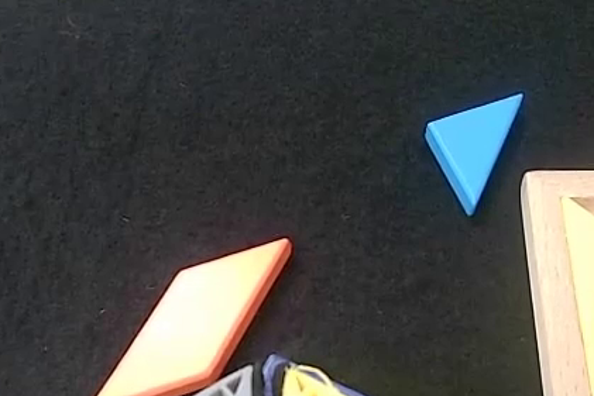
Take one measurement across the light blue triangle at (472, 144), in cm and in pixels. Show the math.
Real span ≈ 2.5 cm
Endpoints: (426, 124), (499, 156)
Span in pixels = √((499 − 426)² + (156 − 124)²) = 80 px
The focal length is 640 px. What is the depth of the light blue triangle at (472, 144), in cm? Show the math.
Distance = focal length × real span ÷ span in pixels = 640 × 2.5 ÷ 80 = 20.0 cm
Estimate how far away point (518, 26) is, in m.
0.230
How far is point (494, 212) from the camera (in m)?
0.199
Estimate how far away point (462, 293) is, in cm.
18.8
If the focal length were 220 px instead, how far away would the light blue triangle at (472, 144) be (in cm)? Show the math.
Distance = focal length × real span ÷ span in pixels = 220 × 2.5 ÷ 80 = 6.9 cm
